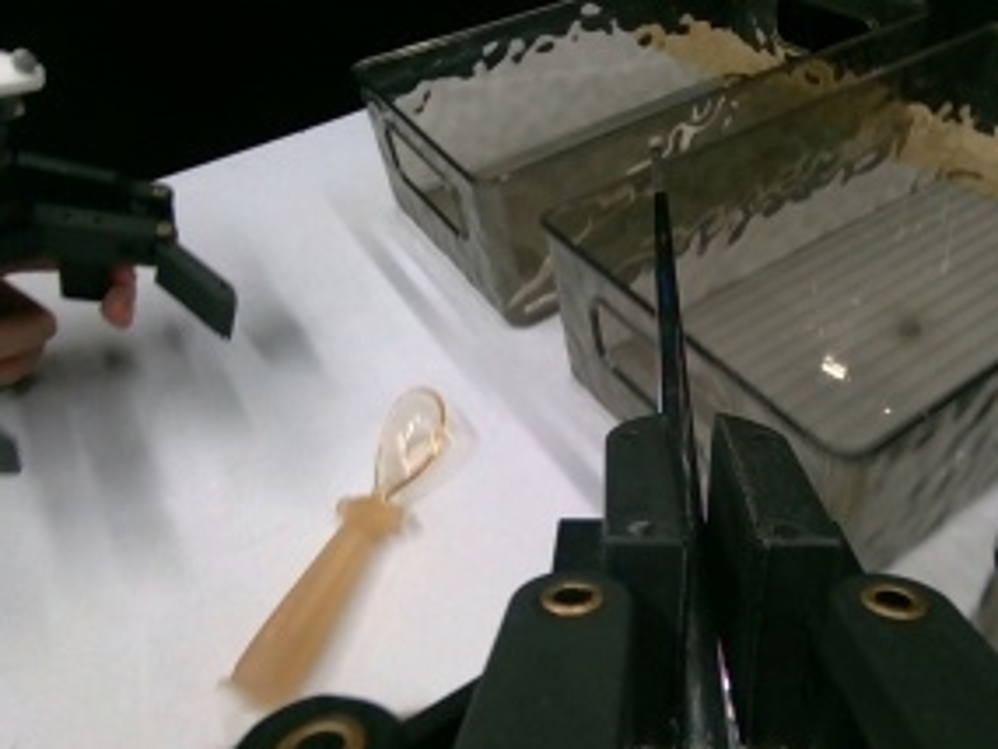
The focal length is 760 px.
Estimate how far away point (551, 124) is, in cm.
46.6
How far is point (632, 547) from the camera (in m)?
0.075
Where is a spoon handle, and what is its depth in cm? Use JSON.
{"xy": [281, 656], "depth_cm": 23.3}
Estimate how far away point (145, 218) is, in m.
0.316
